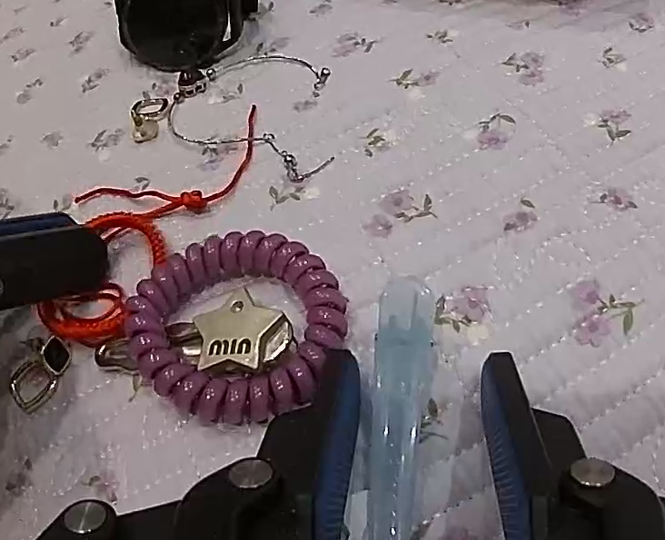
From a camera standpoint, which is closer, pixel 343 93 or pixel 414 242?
pixel 414 242

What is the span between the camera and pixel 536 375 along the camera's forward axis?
0.121 meters

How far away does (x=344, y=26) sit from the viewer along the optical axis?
216 mm

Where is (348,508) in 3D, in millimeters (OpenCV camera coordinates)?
(2, 50, 109)

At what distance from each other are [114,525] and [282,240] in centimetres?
9.2

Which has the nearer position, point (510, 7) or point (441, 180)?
point (441, 180)

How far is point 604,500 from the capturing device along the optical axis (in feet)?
0.221

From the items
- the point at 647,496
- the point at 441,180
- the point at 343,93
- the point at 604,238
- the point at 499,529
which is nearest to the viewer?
the point at 647,496

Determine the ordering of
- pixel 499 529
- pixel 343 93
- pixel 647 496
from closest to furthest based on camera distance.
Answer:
pixel 647 496
pixel 499 529
pixel 343 93

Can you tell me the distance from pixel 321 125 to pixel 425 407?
10.4cm

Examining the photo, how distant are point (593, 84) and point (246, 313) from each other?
138mm

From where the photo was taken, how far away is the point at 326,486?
8.2 centimetres

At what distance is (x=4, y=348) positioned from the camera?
14.9 centimetres

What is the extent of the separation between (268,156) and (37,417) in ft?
0.354

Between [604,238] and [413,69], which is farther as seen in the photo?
[413,69]

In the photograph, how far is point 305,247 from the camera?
14.7 centimetres

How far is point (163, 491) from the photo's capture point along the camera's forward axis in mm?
118

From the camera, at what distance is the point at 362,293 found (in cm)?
14.4

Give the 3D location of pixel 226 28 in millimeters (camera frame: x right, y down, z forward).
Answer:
(-46, -96, 210)

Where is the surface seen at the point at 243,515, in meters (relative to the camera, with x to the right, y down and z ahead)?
(-0.013, 0.034, 0.073)

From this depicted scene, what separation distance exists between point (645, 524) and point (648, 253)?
0.091m

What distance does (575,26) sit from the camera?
7.50 inches

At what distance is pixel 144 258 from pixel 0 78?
6.54 inches
